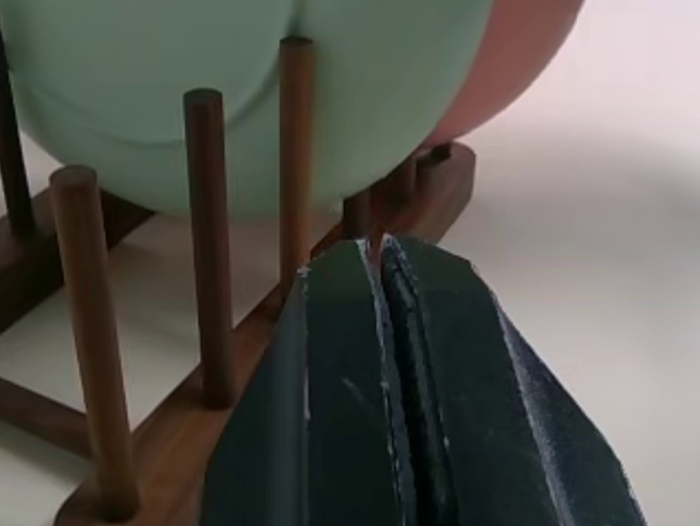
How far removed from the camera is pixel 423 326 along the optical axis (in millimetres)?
77

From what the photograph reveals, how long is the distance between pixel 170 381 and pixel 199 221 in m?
0.07

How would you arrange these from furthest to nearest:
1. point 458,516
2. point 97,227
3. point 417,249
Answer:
point 97,227 → point 417,249 → point 458,516

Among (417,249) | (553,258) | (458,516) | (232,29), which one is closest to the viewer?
(458,516)

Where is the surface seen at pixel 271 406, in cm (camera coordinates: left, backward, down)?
(0.6, -7.0, 1.1)

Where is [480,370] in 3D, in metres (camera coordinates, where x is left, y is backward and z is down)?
(-0.010, -0.072, 0.009)

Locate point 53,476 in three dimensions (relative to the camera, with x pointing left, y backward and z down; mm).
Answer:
(72, -212, 52)

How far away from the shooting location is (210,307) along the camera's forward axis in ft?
0.64

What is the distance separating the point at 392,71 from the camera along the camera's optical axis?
0.21 m

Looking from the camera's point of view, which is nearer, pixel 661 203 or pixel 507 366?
pixel 507 366

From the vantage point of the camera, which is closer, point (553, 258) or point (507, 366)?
point (507, 366)

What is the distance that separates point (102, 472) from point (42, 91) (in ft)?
0.41

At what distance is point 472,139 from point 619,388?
6.15 inches

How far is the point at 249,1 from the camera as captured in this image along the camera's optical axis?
0.671ft

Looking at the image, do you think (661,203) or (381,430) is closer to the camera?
(381,430)

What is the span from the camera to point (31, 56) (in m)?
0.25

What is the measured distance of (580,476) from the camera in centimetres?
6.7

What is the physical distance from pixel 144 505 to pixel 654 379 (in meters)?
0.14

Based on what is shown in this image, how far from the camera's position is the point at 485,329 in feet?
0.25

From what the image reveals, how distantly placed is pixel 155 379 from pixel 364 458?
0.618 ft

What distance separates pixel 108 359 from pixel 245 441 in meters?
0.10

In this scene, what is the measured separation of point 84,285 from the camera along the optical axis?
0.502ft

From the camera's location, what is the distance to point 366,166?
0.23m
